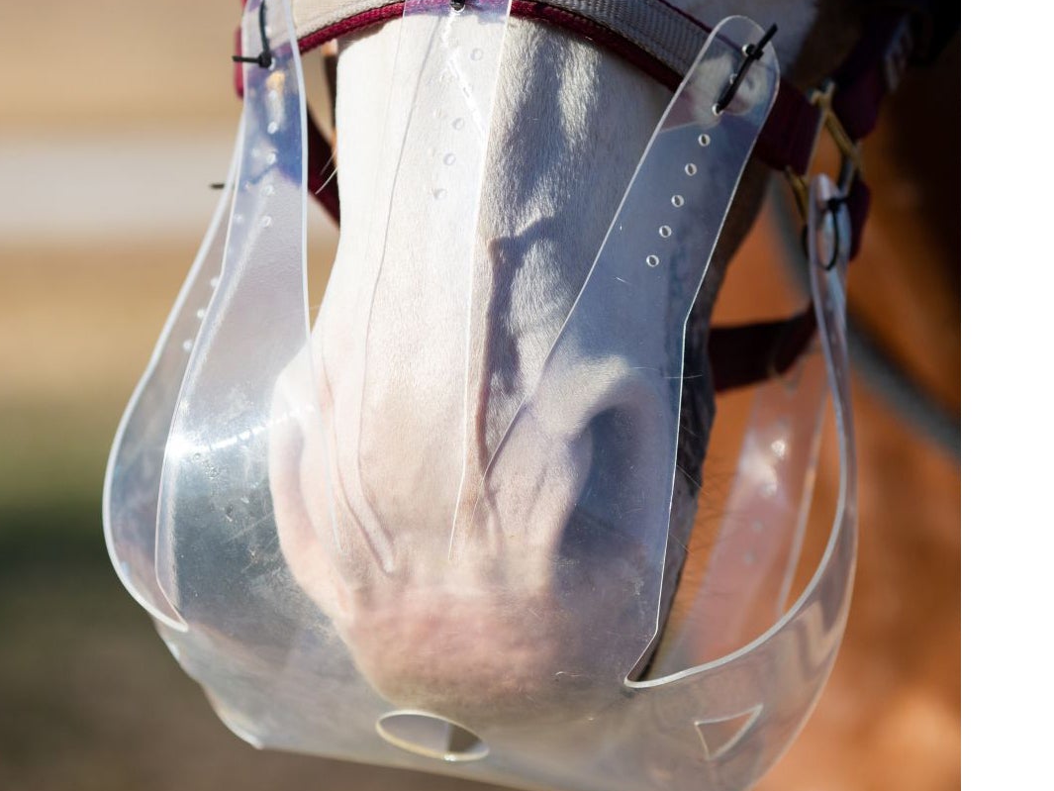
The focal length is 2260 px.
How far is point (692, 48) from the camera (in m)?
0.755
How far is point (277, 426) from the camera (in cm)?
73.4
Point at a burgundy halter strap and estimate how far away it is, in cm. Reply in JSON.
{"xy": [654, 55], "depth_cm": 74.1}
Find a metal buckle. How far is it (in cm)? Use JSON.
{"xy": [839, 145], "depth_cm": 85.7}
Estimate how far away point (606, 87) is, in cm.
73.6
